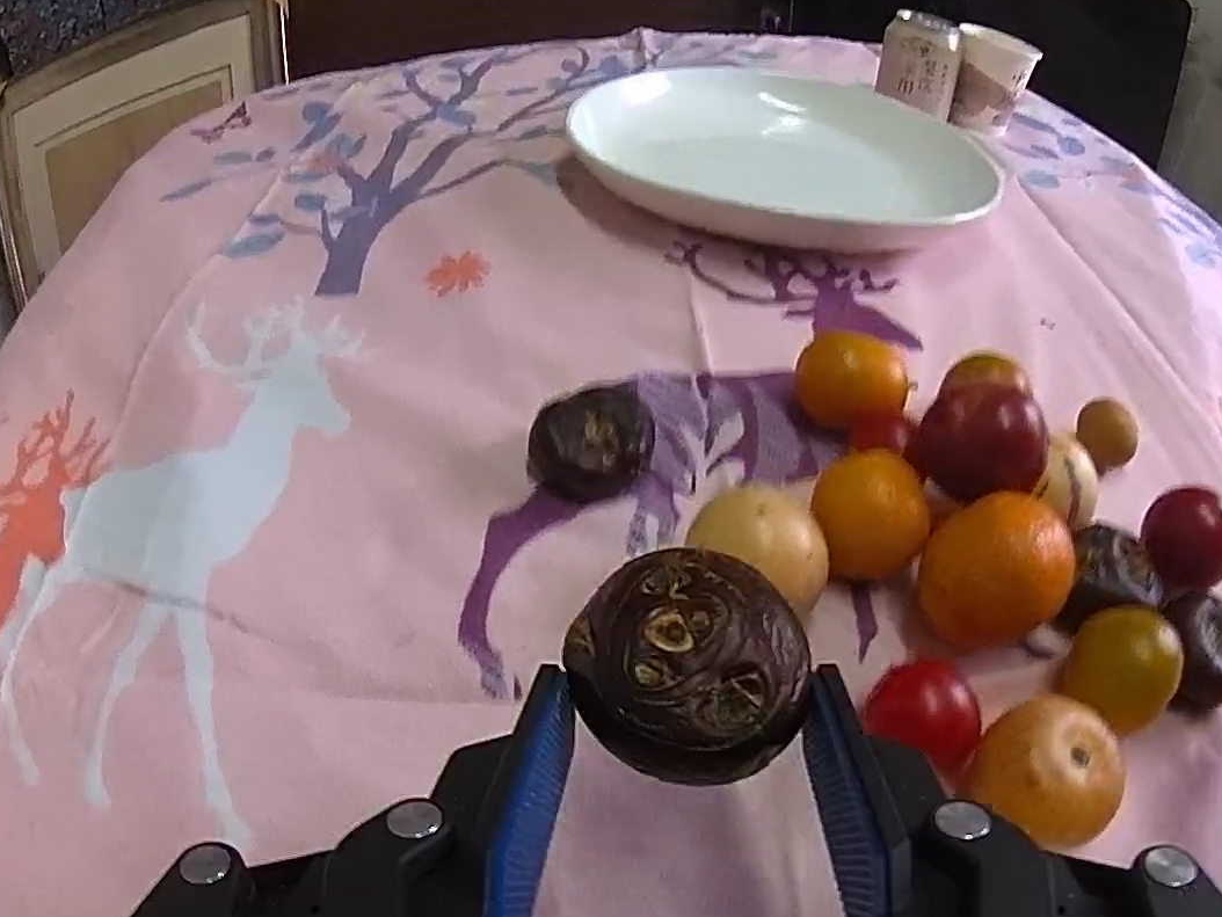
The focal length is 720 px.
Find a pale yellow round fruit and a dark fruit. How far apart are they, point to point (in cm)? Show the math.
Pale yellow round fruit: pixel (756, 523), depth ~ 18.4 cm
Dark fruit: pixel (685, 659), depth ~ 11.0 cm
Gap in the image plane ~ 2.7 cm
Depth gap = 18.4 - 11.0 = 7.4 cm
Straight-line distance = sqrt(gap in the image plane**2 + depth gap**2) = sqrt(2.7**2 + 7.4**2) = 7.9 cm
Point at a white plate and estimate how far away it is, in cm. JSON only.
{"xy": [756, 157], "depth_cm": 40.4}
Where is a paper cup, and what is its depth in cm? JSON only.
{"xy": [995, 63], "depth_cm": 44.9}
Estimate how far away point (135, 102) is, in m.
0.782
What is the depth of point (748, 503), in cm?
18.8
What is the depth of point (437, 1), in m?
0.907
